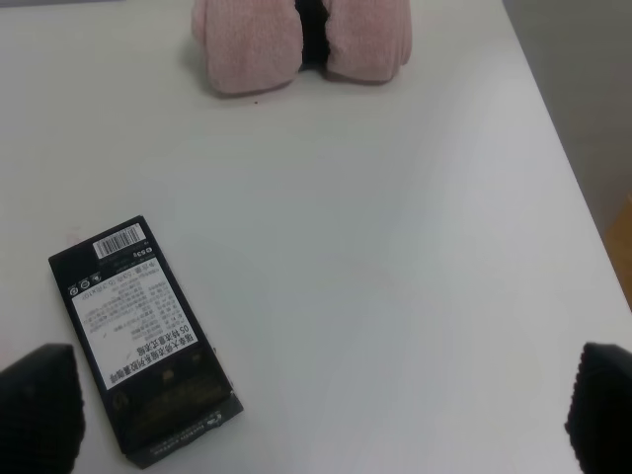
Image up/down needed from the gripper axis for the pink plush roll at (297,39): up
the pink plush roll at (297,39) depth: 474 millimetres
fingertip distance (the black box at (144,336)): 218 millimetres
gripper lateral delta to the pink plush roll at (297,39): left by 16 millimetres
